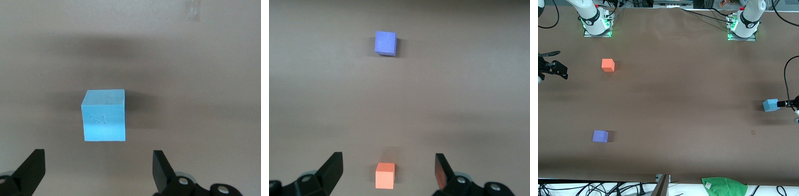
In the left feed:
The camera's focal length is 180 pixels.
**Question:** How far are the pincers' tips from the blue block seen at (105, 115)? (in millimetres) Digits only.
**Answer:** 81

